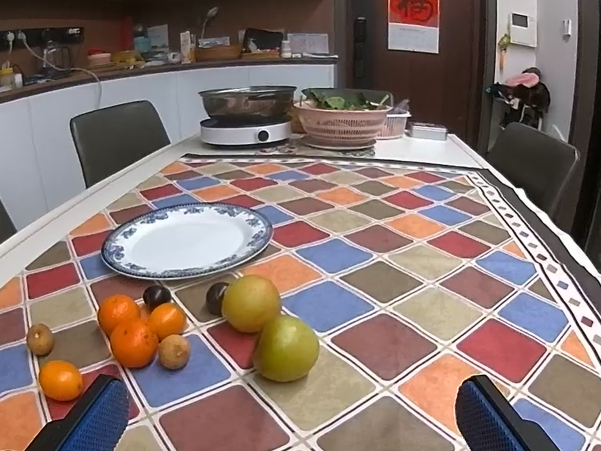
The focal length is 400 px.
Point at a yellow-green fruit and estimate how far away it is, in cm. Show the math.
Position in the image: (287, 346)
Endpoints: (277, 380), (298, 318)
Size in pixels = sqrt((298 - 277)^2 + (380 - 318)^2) = 65 px
Real size ≈ 4.6 cm
Depth = focal length * real size / size in pixels = 400 * 4.6 / 65 = 28.3 cm
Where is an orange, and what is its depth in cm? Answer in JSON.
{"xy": [58, 378], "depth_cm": 24.6}
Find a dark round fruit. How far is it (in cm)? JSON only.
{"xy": [155, 294], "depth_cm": 35.5}
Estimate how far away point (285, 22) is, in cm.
206.1
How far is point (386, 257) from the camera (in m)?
0.46
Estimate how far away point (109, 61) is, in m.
1.69
